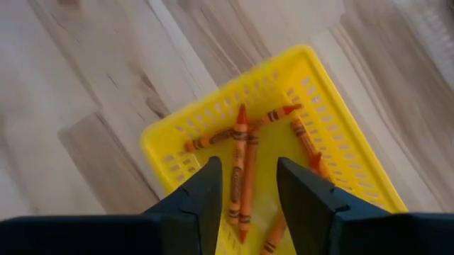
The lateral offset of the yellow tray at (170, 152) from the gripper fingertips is 50mm to the left.
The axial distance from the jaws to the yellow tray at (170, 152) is 39mm.
